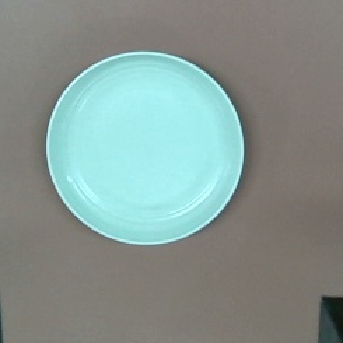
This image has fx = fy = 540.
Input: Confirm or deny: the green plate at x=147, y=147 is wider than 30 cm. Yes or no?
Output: No
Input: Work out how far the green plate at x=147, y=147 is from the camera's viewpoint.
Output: ~56.7 cm
